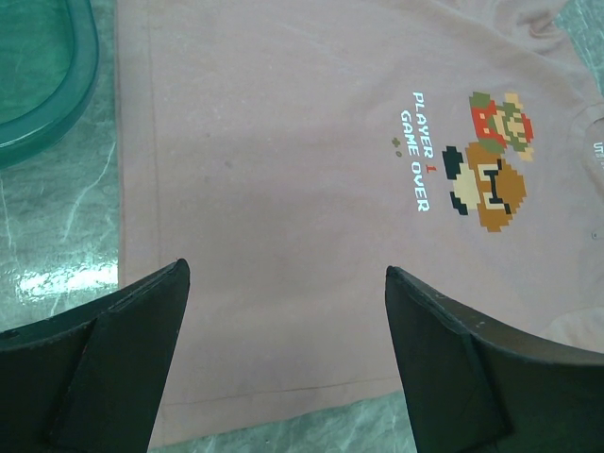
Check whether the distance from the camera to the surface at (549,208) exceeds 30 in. No.
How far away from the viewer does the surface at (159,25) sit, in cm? 34.3
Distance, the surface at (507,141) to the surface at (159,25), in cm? 41.4
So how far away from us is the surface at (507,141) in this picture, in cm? 45.6
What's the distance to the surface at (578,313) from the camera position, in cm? 43.9
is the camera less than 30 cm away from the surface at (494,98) No.
